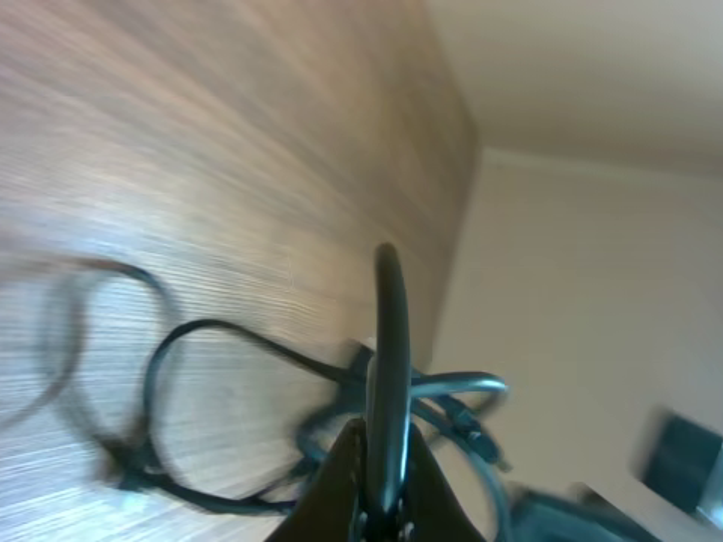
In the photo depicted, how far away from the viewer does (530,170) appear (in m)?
0.895

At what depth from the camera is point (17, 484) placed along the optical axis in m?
0.240

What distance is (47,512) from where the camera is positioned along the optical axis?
258mm

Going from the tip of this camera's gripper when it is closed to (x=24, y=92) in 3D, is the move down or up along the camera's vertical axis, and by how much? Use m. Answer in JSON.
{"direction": "up", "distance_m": 0.108}

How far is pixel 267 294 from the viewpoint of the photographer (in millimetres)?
393

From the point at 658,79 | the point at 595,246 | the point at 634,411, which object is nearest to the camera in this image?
the point at 658,79

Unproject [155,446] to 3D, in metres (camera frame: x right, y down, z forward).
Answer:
(-0.131, 0.112, 0.317)

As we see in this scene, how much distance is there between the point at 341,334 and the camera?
530 mm

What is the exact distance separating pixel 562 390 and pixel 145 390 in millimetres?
717

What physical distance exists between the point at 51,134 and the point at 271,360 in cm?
24.9

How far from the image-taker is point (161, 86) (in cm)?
26.6

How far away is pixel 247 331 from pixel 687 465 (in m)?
0.293

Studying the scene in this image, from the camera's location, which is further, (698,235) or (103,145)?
(698,235)

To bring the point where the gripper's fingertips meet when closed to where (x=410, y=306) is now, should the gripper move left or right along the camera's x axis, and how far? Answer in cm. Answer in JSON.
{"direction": "right", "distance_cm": 7.0}

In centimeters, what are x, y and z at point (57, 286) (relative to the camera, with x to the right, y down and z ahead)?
(-14.4, 0.7, 23.7)

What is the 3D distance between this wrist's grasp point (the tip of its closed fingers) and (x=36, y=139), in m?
0.208

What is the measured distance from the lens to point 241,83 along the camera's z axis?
1.044 feet

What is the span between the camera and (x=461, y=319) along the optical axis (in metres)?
0.897

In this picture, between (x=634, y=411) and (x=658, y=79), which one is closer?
(x=658, y=79)

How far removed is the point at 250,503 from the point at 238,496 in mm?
24

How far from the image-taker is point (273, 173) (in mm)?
367

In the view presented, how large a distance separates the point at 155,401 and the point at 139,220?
115 millimetres

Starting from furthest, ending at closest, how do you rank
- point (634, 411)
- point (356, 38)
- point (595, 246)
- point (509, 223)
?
1. point (509, 223)
2. point (595, 246)
3. point (634, 411)
4. point (356, 38)

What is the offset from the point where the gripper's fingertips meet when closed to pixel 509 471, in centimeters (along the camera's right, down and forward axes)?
(25.4, 31.5, 73.6)

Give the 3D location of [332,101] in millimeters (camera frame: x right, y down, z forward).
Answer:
(-25, -145, 418)

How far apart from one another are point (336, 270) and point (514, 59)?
1.203 feet

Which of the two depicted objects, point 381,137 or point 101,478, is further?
point 381,137
